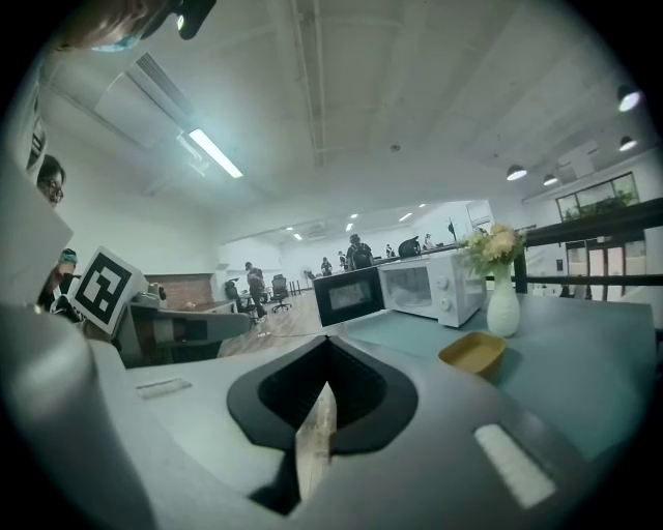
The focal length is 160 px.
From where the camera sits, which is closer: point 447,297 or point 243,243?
point 447,297

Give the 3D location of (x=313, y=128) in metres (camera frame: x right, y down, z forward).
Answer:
(-0.253, -2.121, 2.094)

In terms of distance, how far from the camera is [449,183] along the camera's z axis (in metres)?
2.837

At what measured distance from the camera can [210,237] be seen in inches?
126.79

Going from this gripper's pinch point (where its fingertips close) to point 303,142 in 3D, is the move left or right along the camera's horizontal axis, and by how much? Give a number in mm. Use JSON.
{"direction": "left", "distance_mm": 445}

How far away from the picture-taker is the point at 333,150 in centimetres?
264.6

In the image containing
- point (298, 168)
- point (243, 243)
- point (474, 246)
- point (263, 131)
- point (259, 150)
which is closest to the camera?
point (474, 246)

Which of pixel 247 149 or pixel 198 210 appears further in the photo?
pixel 198 210

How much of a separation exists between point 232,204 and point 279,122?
2147mm

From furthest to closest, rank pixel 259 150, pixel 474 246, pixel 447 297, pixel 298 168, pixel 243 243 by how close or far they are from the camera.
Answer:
pixel 243 243
pixel 298 168
pixel 259 150
pixel 447 297
pixel 474 246

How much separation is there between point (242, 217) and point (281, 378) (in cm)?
382.3

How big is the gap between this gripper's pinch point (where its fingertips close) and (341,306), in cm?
67.6

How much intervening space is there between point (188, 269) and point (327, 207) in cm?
322.1

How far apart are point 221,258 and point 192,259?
77.0 centimetres

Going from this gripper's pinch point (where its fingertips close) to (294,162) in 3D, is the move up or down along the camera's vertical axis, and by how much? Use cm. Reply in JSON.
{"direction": "up", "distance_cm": 194.0}

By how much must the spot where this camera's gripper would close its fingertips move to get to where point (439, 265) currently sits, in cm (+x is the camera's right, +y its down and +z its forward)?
(36.3, -3.4, 33.6)

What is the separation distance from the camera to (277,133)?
2.050 m

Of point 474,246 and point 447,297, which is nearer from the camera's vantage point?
point 474,246

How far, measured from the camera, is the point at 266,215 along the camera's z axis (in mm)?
3193

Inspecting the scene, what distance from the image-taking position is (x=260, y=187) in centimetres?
308.9

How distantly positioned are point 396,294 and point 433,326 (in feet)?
1.108

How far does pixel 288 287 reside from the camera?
416.8cm

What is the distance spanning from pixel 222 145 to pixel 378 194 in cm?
304.7

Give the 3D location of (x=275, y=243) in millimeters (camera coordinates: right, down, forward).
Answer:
(-1454, -430, 4073)

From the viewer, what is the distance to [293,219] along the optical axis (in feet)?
10.390

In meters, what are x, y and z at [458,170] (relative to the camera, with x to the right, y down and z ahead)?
(2.938, -2.036, 2.665)

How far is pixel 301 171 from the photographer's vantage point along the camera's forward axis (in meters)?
2.983
